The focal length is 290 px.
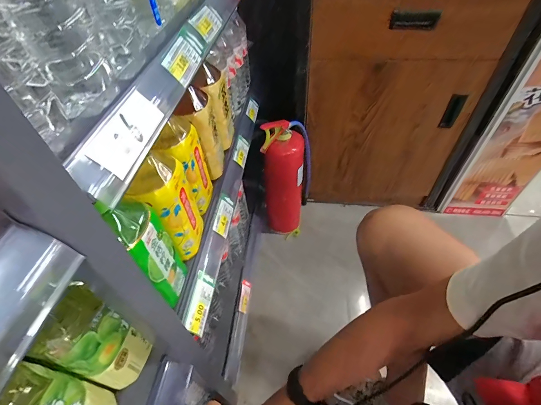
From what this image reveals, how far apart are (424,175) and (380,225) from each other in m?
0.627

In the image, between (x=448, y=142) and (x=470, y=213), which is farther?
(x=470, y=213)

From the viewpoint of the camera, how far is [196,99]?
507 mm

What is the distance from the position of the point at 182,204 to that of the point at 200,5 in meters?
0.308

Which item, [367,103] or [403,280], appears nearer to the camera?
[403,280]

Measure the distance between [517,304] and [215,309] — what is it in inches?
26.22

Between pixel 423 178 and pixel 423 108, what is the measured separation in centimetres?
28.0

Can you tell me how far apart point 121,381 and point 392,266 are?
16.69 inches

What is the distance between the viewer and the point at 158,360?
38.8cm

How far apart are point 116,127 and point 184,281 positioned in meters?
0.270

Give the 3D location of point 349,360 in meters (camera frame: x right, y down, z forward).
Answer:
(0.119, 0.239, 0.440)

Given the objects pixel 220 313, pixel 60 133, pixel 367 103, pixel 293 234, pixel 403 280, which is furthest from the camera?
pixel 293 234

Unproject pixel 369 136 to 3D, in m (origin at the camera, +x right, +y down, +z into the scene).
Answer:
(0.319, -0.213, 0.944)

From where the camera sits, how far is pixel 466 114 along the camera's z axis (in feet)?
2.654

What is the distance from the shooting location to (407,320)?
38.2cm

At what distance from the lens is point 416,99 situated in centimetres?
81.4

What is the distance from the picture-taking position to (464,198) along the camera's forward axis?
3.378 ft

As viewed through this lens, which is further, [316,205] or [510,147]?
[316,205]

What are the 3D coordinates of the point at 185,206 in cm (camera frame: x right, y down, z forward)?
(-12.5, 0.6, 42.9)

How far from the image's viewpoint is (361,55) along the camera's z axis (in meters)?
0.736

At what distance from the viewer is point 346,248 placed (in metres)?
1.039

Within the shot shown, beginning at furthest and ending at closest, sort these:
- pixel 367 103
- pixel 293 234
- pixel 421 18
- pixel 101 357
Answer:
1. pixel 293 234
2. pixel 367 103
3. pixel 421 18
4. pixel 101 357

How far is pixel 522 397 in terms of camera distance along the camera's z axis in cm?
38.9
